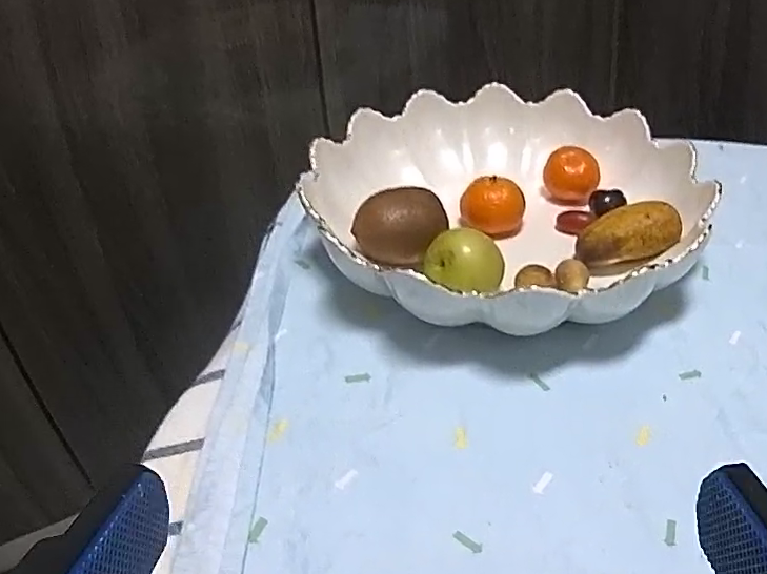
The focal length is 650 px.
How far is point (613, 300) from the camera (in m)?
0.343
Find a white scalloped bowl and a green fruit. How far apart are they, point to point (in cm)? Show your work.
White scalloped bowl: at (437, 146), depth ≈ 53.2 cm
Green fruit: at (460, 260), depth ≈ 38.0 cm
Offset across the image ≈ 10.2 cm
Depth offset = 53.2 - 38.0 = 15.2 cm
Distance = sqrt(offset across the image^2 + depth offset^2) = sqrt(10.2^2 + 15.2^2) = 18.3 cm
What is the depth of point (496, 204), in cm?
45.4
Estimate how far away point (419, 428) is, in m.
0.337
